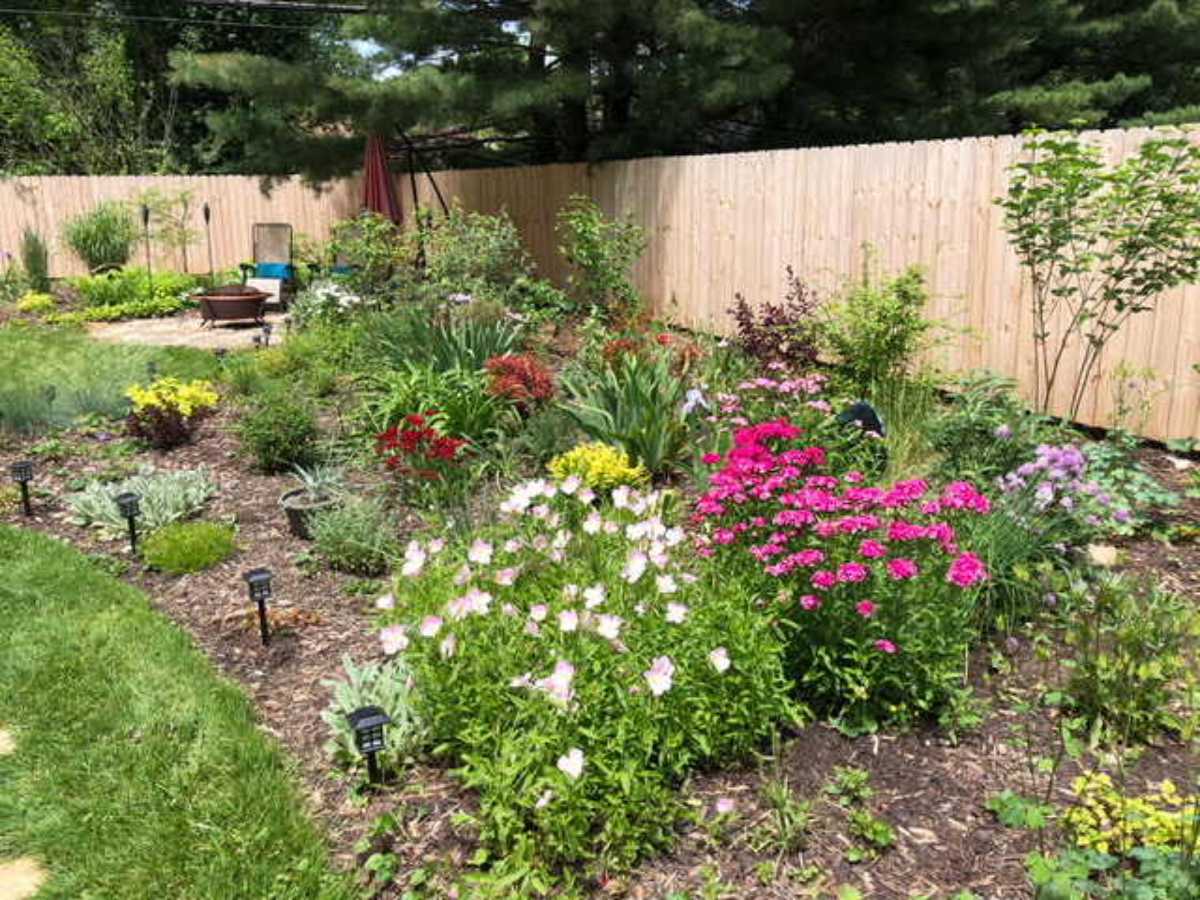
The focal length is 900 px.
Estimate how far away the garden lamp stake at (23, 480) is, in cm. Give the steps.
Endpoints: (22, 461), (25, 517)
Real size: about 27.4 cm
Size in the image = sqrt((25 - 22)^2 + (517 - 461)^2) = 56 px
Distance from the camera = focal length * real size / size in the image = 900 * 27.4 / 56 = 440.4 cm
